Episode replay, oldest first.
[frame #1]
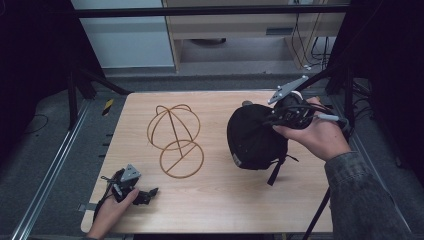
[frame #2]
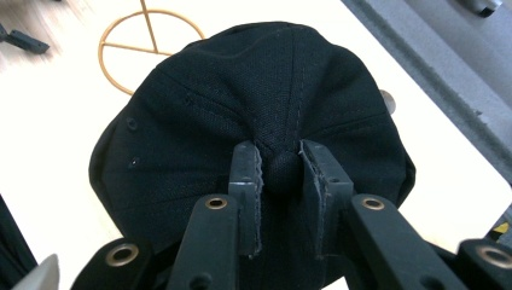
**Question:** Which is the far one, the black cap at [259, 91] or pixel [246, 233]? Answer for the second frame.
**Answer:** The black cap at [259, 91].

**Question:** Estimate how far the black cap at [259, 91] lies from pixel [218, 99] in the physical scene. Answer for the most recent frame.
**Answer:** Approx. 0.020 m.

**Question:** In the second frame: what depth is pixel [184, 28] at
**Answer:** Approx. 0.415 m.

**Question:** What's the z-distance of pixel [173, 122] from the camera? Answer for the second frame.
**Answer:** Approx. 0.126 m.

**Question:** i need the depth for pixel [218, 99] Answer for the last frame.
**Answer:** Approx. 0.117 m.

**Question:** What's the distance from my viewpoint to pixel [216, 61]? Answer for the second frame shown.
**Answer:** Approx. 0.123 m.

